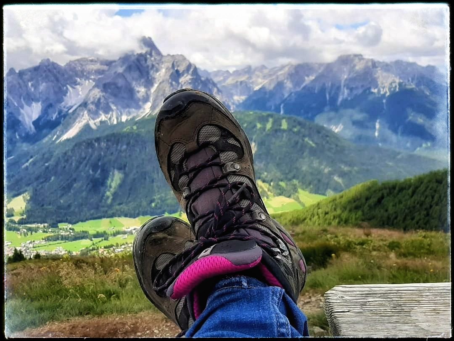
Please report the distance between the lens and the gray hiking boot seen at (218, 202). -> 27.6 in
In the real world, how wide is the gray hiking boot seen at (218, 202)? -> 3.6 in
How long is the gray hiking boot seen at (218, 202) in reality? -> 11.8 in
